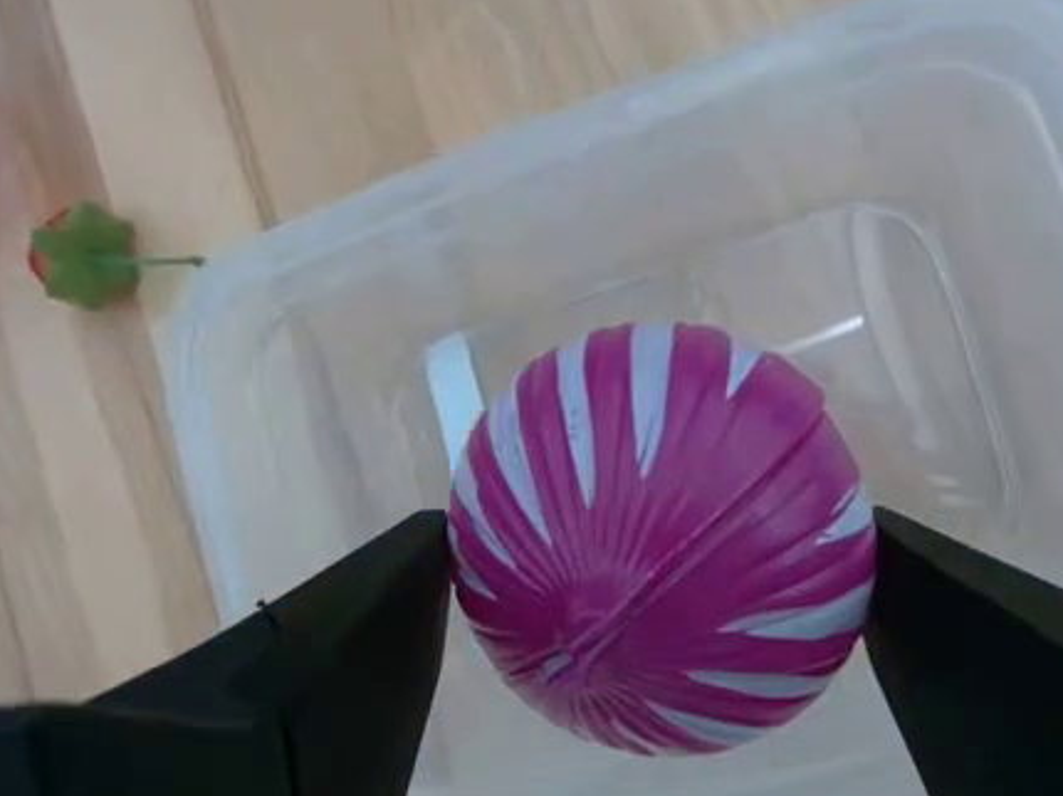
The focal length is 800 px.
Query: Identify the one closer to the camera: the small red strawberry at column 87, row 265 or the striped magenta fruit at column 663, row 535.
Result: The striped magenta fruit
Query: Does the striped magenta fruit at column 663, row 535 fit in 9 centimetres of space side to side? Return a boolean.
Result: True
